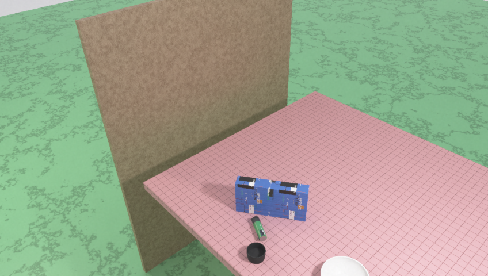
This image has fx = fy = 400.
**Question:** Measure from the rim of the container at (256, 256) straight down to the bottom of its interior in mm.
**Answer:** 20 mm.

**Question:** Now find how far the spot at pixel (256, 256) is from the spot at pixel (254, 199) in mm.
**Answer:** 154 mm.

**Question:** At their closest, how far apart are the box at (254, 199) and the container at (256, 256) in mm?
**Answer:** 114 mm.

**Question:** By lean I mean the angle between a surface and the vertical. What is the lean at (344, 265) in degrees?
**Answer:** 48 degrees.

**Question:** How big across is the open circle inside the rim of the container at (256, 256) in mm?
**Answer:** 44 mm.

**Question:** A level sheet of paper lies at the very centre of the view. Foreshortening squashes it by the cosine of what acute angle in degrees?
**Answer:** 54 degrees.

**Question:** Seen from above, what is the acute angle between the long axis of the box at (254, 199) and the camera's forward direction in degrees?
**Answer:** 77 degrees.

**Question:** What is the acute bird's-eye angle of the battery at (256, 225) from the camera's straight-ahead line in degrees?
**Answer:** 15 degrees.

